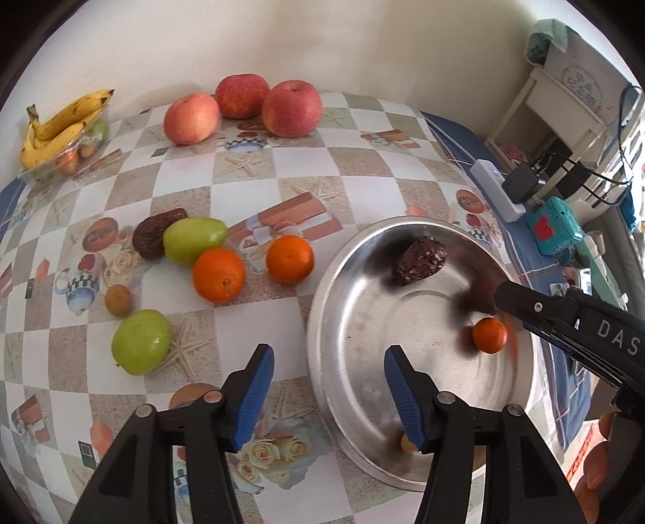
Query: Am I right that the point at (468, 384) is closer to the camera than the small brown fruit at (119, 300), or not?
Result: No.
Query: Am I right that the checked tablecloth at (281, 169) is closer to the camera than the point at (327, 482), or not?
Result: No.
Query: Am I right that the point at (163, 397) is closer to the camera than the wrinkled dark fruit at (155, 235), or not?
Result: Yes.
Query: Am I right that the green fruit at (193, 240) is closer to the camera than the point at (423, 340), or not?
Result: Yes.
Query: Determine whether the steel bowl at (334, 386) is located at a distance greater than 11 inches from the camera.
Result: No.
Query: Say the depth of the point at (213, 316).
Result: Roughly 17.5 centimeters.
